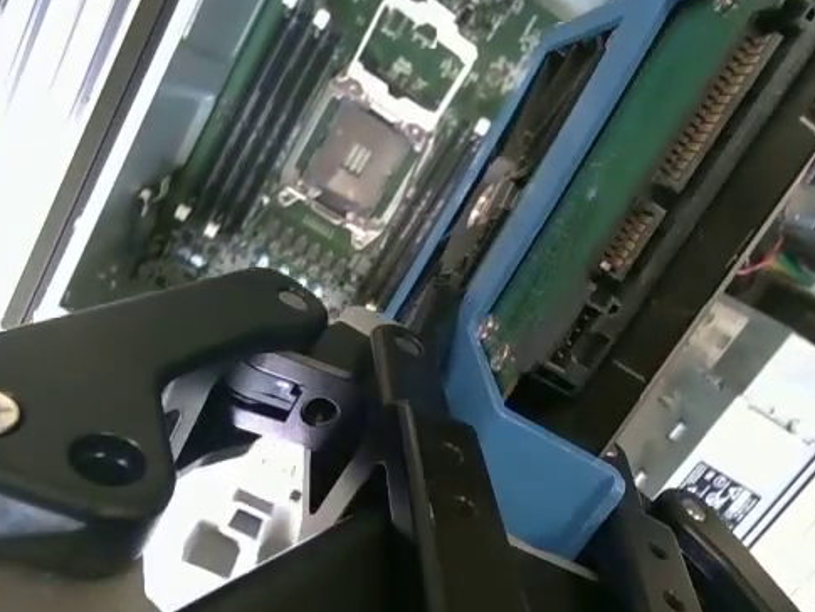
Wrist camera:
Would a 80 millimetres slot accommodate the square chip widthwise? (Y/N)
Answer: Y.
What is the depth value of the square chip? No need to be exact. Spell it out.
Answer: Four hundred forty-four millimetres.
